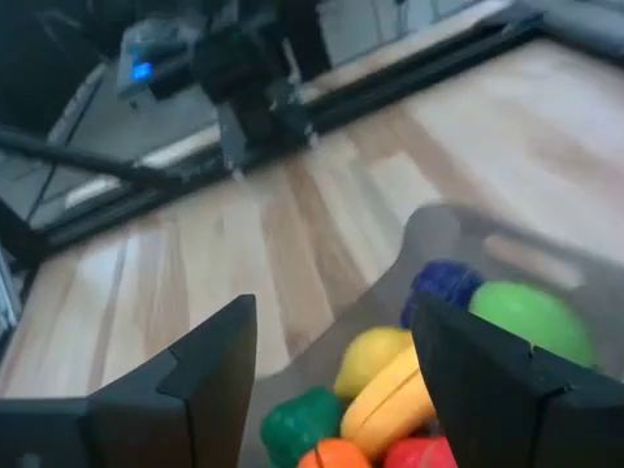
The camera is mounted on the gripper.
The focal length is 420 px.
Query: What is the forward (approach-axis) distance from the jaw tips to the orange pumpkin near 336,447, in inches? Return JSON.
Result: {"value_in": 2.5}
